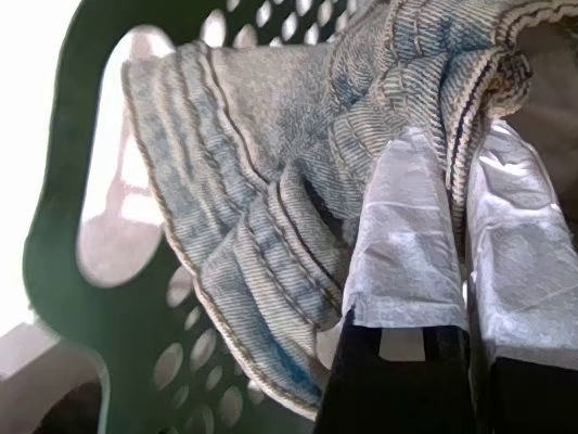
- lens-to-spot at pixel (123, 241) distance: 64.9 centimetres
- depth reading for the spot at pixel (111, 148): 64.8 centimetres
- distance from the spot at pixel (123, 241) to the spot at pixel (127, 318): 33.4 centimetres
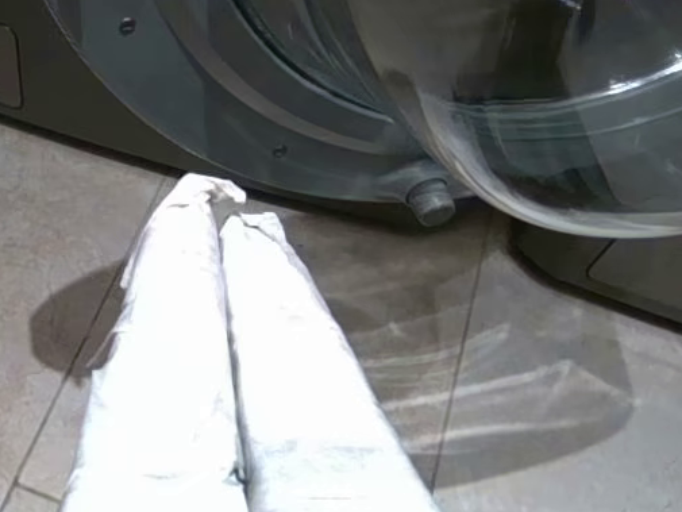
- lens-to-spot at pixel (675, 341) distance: 94.1 centimetres
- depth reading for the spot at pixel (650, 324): 94.6 centimetres
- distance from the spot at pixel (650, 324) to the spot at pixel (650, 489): 17.4 centimetres
